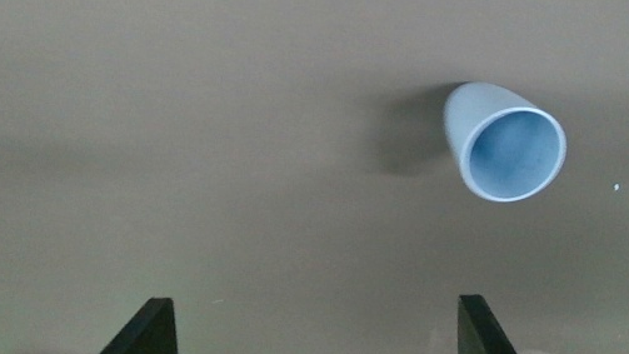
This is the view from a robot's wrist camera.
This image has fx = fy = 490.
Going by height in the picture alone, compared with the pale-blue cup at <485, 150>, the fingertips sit lower.
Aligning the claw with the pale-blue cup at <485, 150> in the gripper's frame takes 0.135 meters to the right and 0.032 meters up.
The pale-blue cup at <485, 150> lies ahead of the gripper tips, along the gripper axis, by 0.282 meters.
